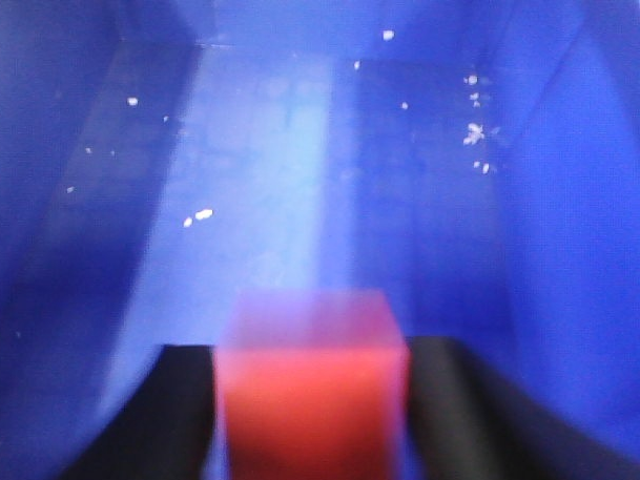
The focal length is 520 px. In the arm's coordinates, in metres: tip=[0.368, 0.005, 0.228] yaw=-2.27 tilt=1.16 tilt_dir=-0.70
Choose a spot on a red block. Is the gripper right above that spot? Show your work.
Red block: at (311, 403)
Going straight down, the gripper lands at: (304, 364)
Offset right in the picture ≈ 0.001 m
Offset up in the picture ≈ -0.019 m
Picture right, in the arm's axes = (cos(yaw), sin(yaw)) = (cos(-2.27), sin(-2.27)) = (-0.644, -0.765)
Picture up, in the arm's axes = (-sin(yaw), cos(yaw)) = (0.765, -0.644)
Move = offset right × picture right + offset up × picture up = 0.001 × (-0.644, -0.765) + (-0.019) × (0.765, -0.644) = (-0.015, 0.011) m
New position = tip + move = (0.368, 0.005) + (-0.015, 0.011) = (0.353, 0.016) m
Length of the move = √((-0.015)² + 0.011²) = 0.019 m
Lined up (within 0.02 m)? 0.019 < 0.02, so yes
